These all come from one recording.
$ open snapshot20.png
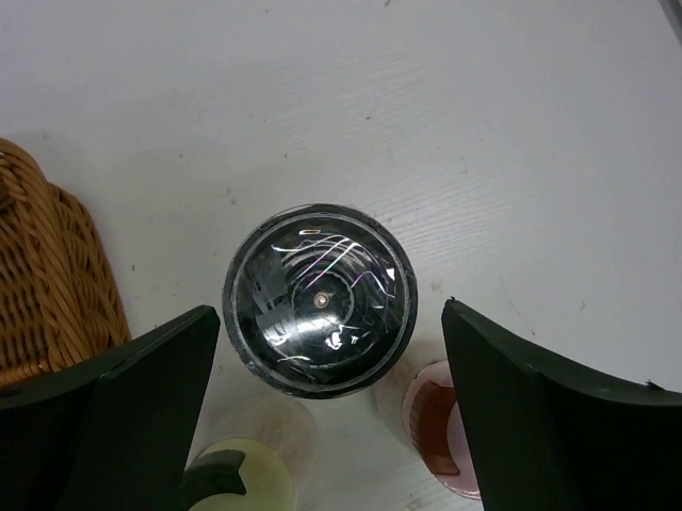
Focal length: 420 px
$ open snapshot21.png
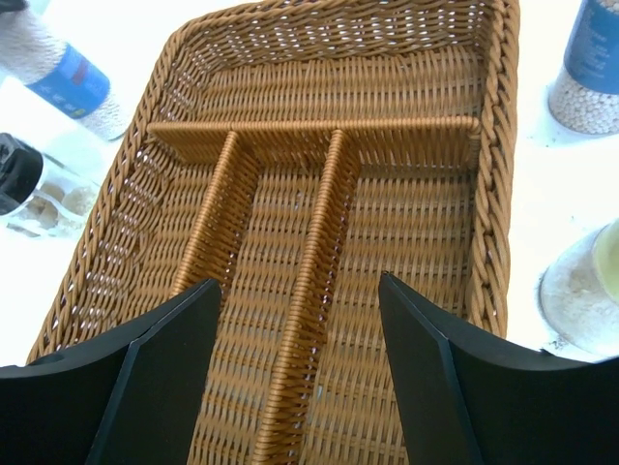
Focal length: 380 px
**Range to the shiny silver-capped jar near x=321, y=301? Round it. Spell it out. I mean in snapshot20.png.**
Fourteen centimetres.

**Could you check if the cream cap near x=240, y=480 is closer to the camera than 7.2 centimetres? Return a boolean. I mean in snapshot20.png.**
False

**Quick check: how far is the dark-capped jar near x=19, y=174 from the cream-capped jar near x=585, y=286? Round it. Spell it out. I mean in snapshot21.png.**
Thirty-seven centimetres.

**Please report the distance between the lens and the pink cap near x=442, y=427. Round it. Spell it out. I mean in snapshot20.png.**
Fifteen centimetres.

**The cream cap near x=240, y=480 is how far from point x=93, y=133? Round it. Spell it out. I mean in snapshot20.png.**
Twenty-five centimetres.

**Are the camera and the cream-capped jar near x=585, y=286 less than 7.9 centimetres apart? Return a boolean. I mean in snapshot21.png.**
False

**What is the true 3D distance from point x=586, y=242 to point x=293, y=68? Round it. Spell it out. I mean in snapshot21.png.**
Twenty-eight centimetres.

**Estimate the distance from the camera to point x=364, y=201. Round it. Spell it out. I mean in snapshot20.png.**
Twenty-seven centimetres.

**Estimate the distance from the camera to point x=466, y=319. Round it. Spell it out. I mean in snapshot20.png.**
Twelve centimetres.

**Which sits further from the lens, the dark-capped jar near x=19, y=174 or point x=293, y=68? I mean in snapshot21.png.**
Point x=293, y=68.

